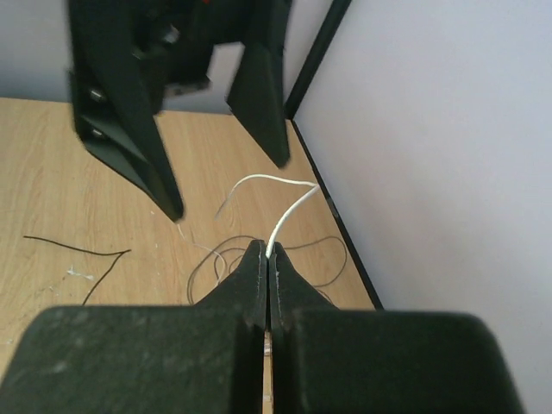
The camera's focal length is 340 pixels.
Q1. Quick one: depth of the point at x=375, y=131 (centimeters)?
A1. 70.2cm

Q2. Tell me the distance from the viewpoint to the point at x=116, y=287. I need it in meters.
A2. 0.521m

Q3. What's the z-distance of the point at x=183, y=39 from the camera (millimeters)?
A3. 211mm

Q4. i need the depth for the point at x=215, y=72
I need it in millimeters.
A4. 820mm

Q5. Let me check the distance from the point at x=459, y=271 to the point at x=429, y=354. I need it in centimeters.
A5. 59.3cm

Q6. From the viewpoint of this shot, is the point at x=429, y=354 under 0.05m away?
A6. yes

